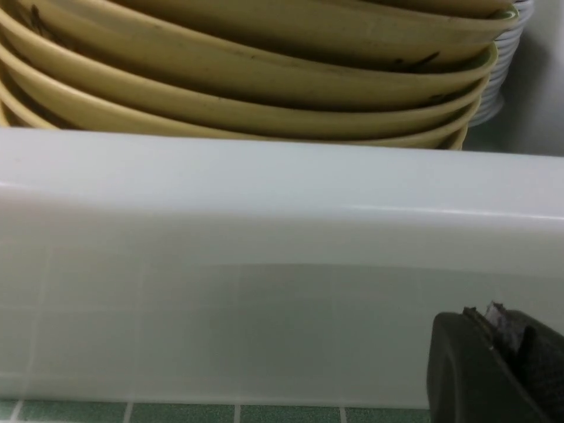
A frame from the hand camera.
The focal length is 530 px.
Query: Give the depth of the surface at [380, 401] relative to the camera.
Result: Roughly 0.209 m
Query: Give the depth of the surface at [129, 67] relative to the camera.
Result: Roughly 0.146 m
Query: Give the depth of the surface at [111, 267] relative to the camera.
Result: Roughly 0.131 m
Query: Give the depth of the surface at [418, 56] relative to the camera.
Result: Roughly 0.159 m
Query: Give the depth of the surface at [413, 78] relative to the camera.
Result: Roughly 0.158 m
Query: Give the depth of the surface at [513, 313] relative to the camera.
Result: Roughly 0.113 m
